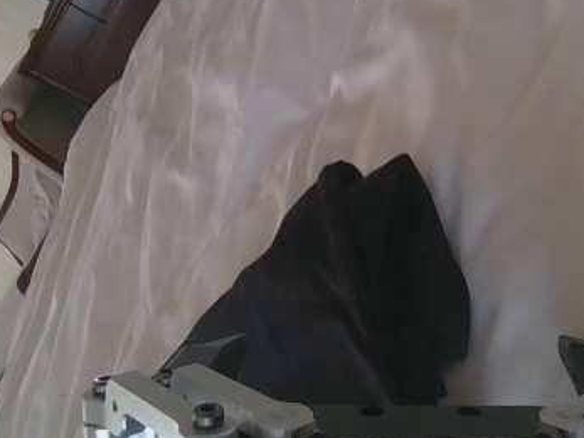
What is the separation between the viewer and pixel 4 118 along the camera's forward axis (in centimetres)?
292.1

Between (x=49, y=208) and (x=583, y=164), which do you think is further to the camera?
(x=49, y=208)

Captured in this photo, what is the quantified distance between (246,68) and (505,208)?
0.409 meters

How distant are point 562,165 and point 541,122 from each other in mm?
28

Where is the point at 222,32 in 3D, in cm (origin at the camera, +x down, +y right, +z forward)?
(-22.0, -8.0, 78.7)

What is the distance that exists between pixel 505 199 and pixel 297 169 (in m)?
0.214

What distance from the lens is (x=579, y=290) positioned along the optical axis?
0.209m

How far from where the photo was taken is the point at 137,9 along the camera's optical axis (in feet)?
9.785

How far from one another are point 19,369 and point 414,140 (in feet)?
2.512

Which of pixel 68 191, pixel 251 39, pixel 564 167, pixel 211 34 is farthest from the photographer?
pixel 68 191

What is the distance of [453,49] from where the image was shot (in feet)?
1.099

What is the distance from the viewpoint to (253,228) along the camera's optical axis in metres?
0.474

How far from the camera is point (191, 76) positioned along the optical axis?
89.2cm

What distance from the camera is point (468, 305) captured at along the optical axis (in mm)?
247

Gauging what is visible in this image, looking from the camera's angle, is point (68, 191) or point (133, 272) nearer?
point (133, 272)

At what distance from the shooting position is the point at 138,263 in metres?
0.712

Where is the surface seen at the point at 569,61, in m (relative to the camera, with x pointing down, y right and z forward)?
(-0.064, 0.112, 0.254)

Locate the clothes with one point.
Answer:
(366, 261)
